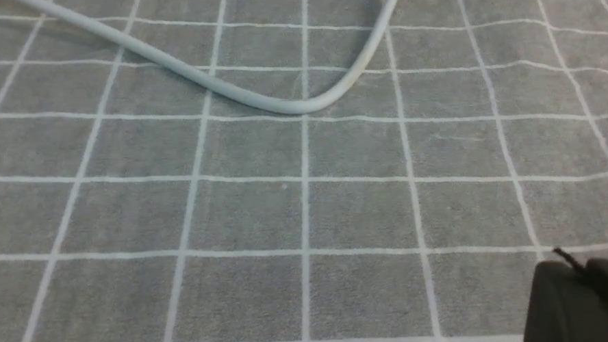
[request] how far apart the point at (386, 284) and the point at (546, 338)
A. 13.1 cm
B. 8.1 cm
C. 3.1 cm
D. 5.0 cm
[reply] A
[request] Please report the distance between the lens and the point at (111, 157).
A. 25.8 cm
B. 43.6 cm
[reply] A
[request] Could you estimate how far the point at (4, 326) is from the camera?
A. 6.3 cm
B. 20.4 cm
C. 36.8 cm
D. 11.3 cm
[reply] B
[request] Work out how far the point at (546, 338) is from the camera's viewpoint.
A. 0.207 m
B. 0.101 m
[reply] B
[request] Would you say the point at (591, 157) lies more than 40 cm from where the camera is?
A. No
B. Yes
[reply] A
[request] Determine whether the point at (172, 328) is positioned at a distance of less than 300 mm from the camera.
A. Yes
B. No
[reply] A
